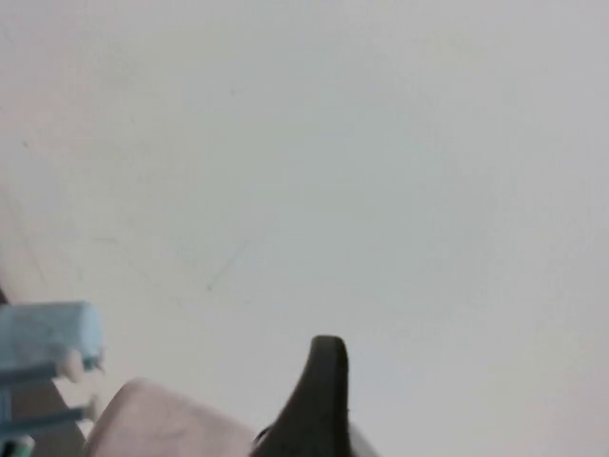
Prompt: What's the camera depth reading for the spot at pixel (250, 133)?
Response: 62.7 centimetres

Prompt: The spot at pixel (284, 79) is it farther from camera than the spot at pixel (239, 264)?
Response: No

Prompt: What depth would a depth sensor at the camera report for the spot at pixel (533, 228)?
Response: 72.3 centimetres

